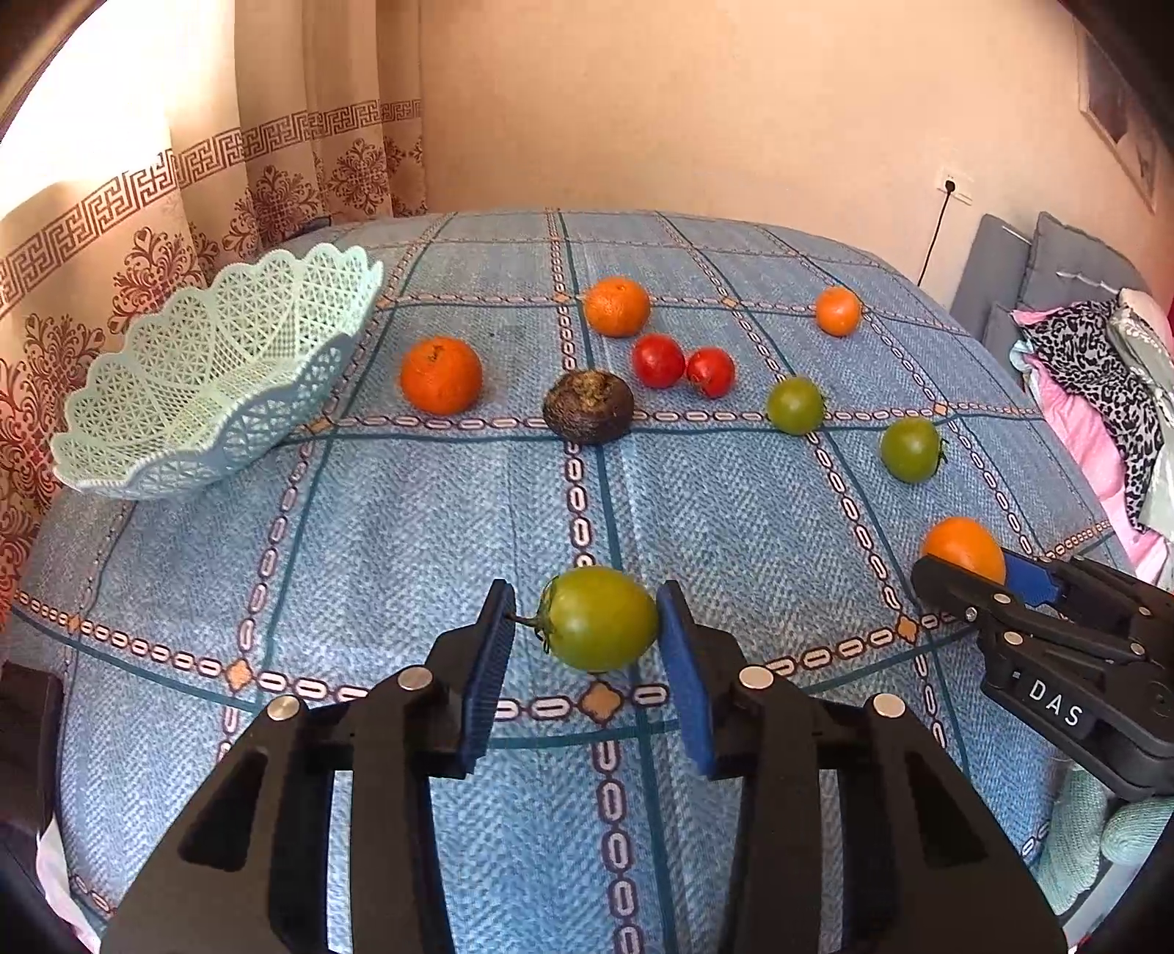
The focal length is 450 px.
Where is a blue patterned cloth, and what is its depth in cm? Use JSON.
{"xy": [312, 574], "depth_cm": 14.6}
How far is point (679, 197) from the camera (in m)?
0.977
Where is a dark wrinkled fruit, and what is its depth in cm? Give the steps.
Position in the image: (588, 405)
Endpoints: (543, 407), (634, 407)
Apparent size = 634 - 543 = 91 px
Real size ~ 4.1 cm
Depth = focal length * real size / apparent size = 450 * 4.1 / 91 = 20.3 cm
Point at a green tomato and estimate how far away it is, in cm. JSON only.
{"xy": [596, 617], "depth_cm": 10.4}
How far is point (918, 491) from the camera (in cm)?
19.4
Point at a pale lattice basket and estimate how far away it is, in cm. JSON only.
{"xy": [210, 379], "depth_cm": 22.4}
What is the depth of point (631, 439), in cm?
20.5
